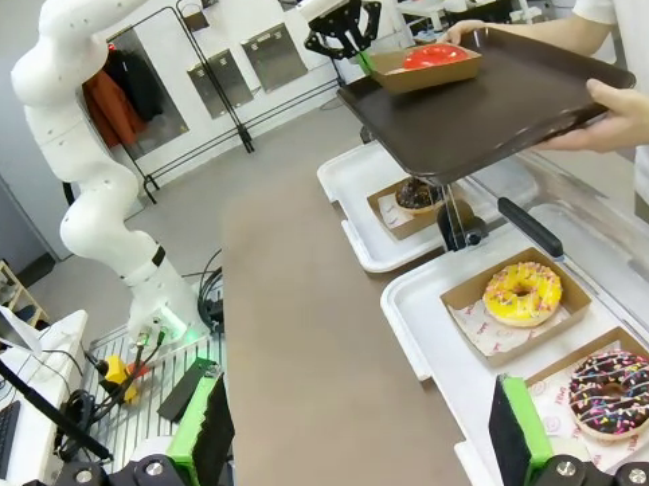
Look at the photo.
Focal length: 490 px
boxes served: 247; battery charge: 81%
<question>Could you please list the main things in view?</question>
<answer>In view are a white robot arm, several donuts in cardboard boxes, white trays, a dark tray held by a person, and green-and-black gripper fingers.</answer>
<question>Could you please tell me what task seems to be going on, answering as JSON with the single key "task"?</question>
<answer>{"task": "serving boxed donuts onto a tray held by a person"}</answer>
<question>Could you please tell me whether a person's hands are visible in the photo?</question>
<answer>Yes, they are.</answer>
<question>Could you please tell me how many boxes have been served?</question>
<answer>So far, 247 boxes have been served.</answer>
<question>Tell me if the yellow donut at x=520, y=293 is nearer to the camera than 120 cm. Answer yes or no.</question>
<answer>Yes</answer>
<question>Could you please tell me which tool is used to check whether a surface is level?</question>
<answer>A spirit level.</answer>
